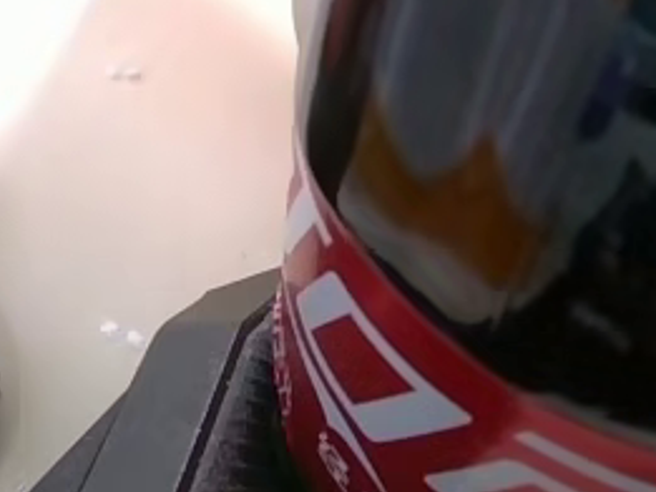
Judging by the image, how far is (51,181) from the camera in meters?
0.18

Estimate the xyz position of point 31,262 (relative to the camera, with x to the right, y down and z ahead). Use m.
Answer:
(-0.047, 0.003, 0.173)

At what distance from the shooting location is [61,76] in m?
0.20

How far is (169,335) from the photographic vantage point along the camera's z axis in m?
0.08

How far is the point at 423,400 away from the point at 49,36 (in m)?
0.17

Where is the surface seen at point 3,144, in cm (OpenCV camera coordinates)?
(-5.6, -1.8, 18.8)

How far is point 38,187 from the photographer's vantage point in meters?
0.18

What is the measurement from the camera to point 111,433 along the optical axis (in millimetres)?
71

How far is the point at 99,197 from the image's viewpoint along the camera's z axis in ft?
0.59

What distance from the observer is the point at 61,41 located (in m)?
0.20

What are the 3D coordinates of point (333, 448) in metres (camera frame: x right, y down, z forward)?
(0.001, 0.013, 0.066)

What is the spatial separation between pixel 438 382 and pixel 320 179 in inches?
0.55

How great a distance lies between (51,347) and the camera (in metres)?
0.16

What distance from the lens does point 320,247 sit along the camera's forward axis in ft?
0.20
